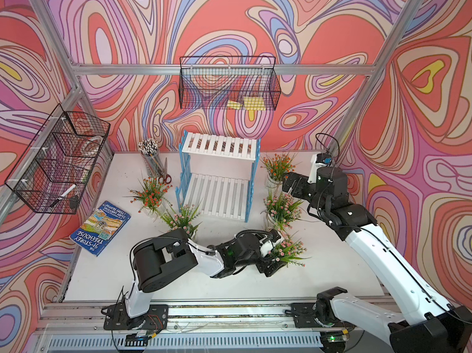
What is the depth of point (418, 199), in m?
0.741
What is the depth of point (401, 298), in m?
0.427
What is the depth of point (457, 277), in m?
0.628
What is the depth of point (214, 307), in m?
0.775
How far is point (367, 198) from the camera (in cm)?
99.6
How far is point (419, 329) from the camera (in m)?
0.383
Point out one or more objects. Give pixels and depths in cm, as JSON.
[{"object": "pencil cup holder", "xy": [148, 147], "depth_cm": 98.6}, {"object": "aluminium rail front", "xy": [268, 326], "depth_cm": 74.0}, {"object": "red handled scissors", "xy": [166, 178], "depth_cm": 111.1}]
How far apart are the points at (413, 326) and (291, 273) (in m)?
0.448
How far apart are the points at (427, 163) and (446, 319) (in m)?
0.486
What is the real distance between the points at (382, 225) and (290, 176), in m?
0.520
